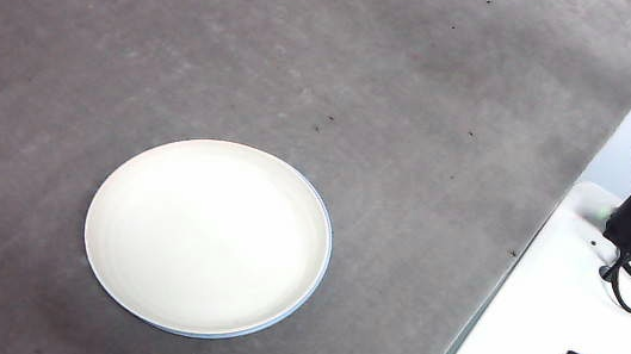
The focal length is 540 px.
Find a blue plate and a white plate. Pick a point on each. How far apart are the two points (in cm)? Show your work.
Blue plate: pixel (309, 287), depth ≈ 48.3 cm
White plate: pixel (209, 235), depth ≈ 50.2 cm
Offset in the image plane ≈ 10.6 cm
Depth offset = 50.2 - 48.3 = 1.9 cm
Distance = sqrt(offset in the image plane^2 + depth offset^2) = sqrt(10.6^2 + 1.9^2) = 10.8 cm
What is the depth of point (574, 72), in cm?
73.1
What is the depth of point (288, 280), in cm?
48.9
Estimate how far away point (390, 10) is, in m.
0.727
